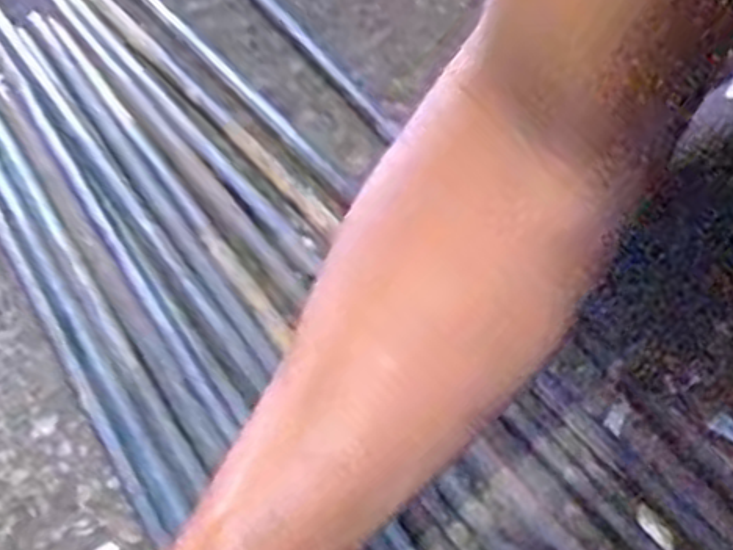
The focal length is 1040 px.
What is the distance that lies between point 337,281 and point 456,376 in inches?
2.01

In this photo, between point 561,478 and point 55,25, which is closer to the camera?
point 561,478

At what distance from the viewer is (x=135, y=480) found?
0.42m

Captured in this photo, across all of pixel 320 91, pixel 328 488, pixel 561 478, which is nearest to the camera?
pixel 328 488

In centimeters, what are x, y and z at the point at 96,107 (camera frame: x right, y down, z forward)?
(-14.9, -9.0, 60.8)

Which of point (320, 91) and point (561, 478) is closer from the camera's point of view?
point (561, 478)

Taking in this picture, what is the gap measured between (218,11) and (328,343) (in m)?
0.42

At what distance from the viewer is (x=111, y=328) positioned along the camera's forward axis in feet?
1.51

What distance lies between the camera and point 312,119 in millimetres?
616

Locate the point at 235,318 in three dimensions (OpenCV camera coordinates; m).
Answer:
(-0.058, 0.021, 0.479)

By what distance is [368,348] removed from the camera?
33.4 cm

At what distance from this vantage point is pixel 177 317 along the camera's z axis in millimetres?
473

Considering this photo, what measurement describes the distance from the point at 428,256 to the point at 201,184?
24.1cm

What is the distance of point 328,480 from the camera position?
32.4 centimetres

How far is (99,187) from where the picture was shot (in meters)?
0.54

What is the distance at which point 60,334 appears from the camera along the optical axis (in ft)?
1.55

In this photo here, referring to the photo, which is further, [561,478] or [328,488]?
[561,478]

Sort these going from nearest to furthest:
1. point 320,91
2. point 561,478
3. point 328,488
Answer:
point 328,488
point 561,478
point 320,91

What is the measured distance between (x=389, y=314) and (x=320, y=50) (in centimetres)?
36.3

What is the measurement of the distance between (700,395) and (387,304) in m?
0.18

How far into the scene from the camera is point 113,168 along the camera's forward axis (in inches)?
21.89

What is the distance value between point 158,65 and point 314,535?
1.313 ft

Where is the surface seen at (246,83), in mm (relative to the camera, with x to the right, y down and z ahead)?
(-68, -108, 629)
